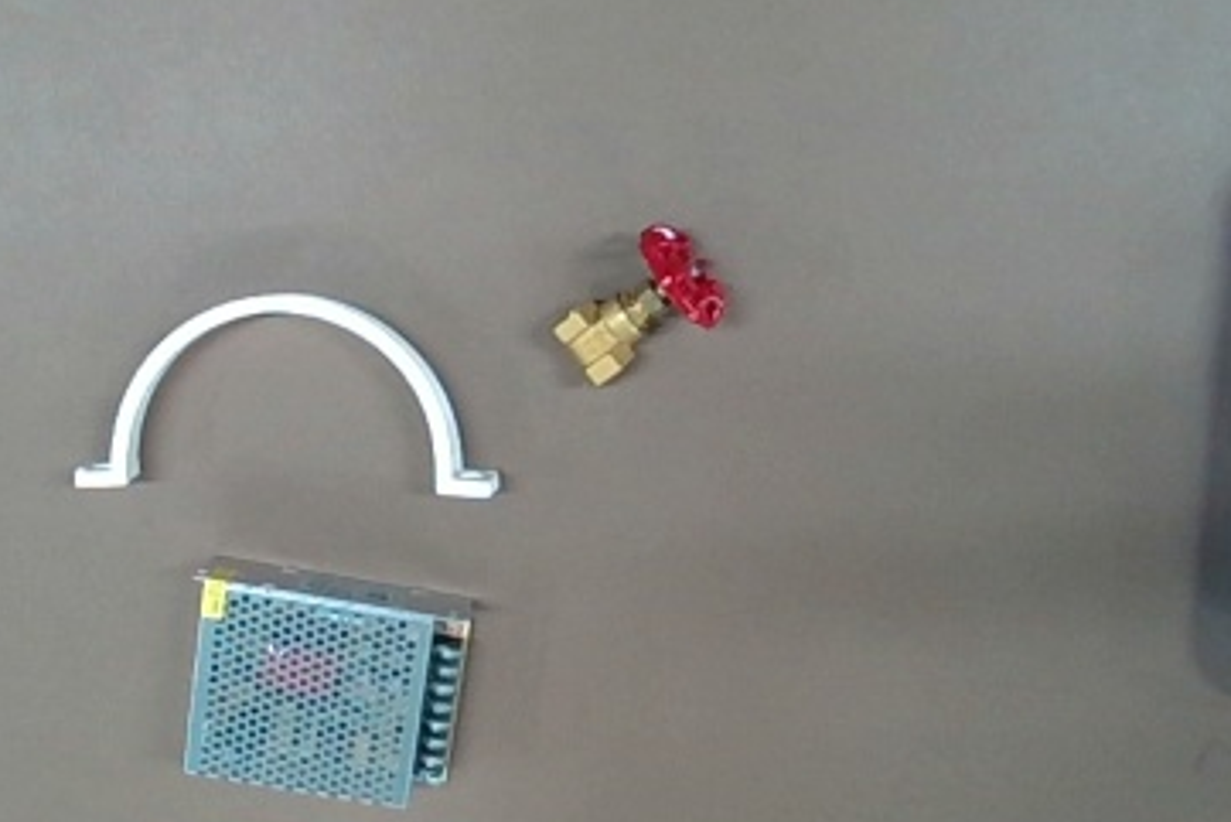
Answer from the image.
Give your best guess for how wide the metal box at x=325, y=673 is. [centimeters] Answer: 12.4 cm
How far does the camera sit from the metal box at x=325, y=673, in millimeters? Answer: 623 mm
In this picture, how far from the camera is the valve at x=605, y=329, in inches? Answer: 23.5 in
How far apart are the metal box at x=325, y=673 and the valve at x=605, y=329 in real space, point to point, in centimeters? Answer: 20.7 cm
